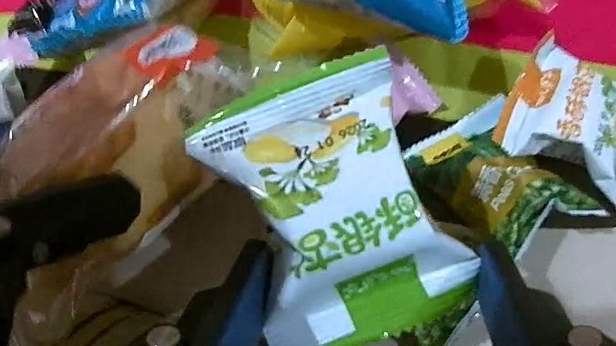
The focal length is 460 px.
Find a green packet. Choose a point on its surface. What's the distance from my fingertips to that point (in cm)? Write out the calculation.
Where the fingertips would meet: pixel (378, 261), depth ≈ 12.9 cm
Green packet: pixel (362, 268), depth ≈ 10.9 cm
Forward = object depth − fingertip depth = 10.9 − 12.9 = -2.0 cm
Right of the fingertips ≈ -0.4 cm
Down from the fingertips ≈ -0.4 cm
Distance = √(forward² + right² + down²) = √((-2.0)² + (-0.4)² + (-0.4)²) = 2.1 cm
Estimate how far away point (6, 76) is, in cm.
17.1
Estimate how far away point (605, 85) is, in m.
0.175
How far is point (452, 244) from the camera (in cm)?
11.4
